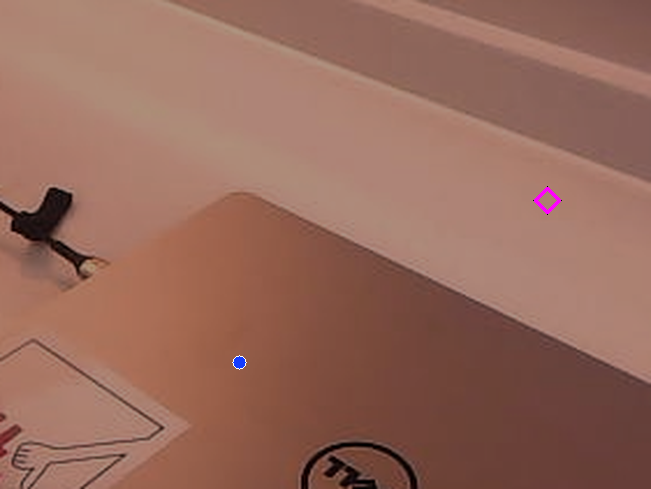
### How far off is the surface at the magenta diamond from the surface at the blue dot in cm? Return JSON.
{"answer_cm": 21.4}

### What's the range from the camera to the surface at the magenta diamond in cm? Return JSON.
{"answer_cm": 55.2}

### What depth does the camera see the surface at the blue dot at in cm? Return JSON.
{"answer_cm": 41.4}

